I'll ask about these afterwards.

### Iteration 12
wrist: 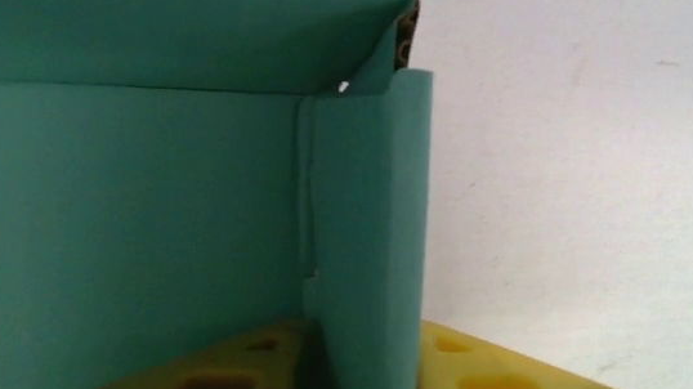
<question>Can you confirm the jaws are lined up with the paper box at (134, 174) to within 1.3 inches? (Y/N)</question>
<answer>N.</answer>

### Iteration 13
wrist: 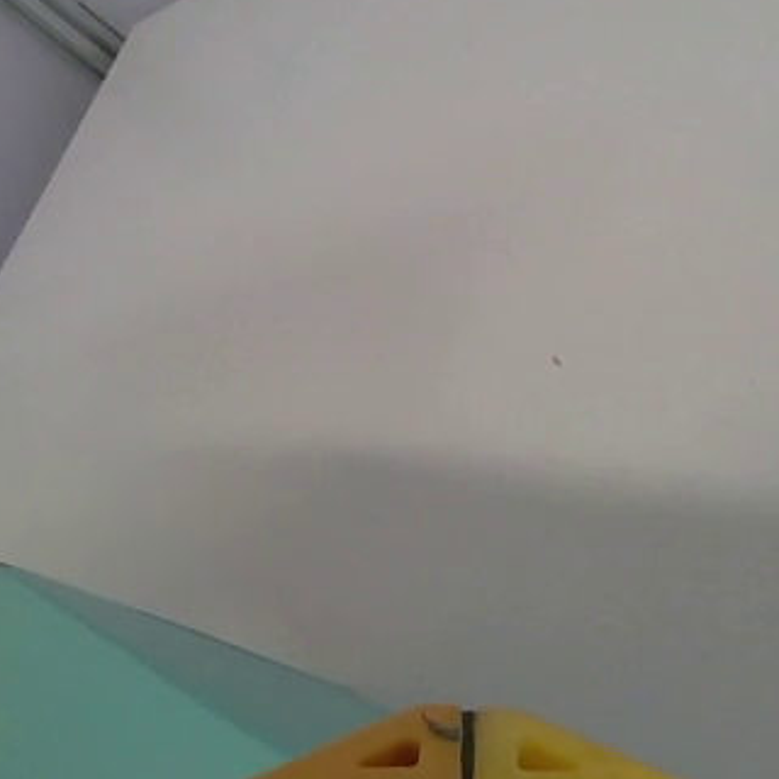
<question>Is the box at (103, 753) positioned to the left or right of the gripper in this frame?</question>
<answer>left</answer>

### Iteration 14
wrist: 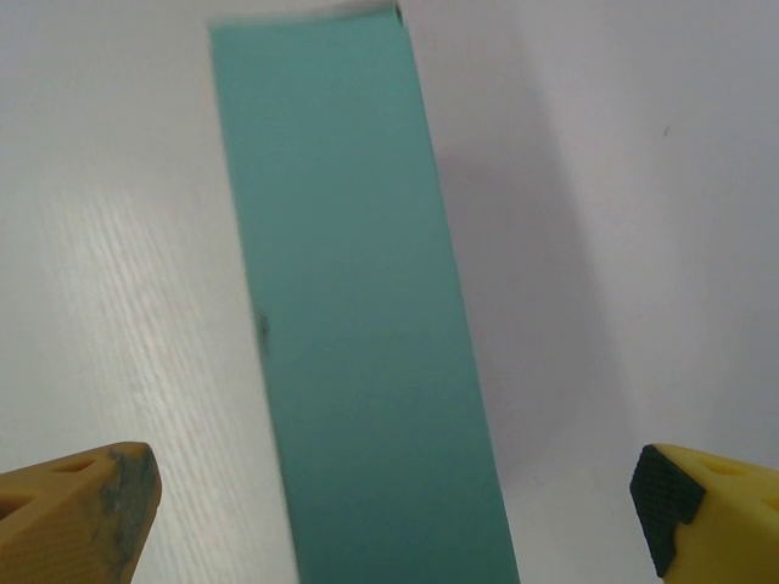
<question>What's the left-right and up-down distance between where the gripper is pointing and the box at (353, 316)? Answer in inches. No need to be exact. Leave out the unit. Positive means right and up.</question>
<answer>(+0, +1)</answer>
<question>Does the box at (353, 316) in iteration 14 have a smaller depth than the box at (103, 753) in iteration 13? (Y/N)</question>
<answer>Y.</answer>
